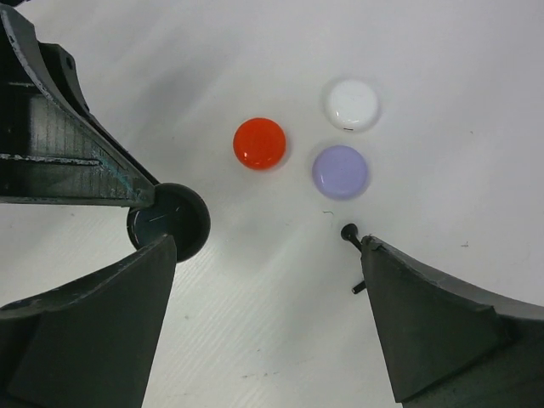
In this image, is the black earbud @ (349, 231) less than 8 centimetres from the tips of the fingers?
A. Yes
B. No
B.
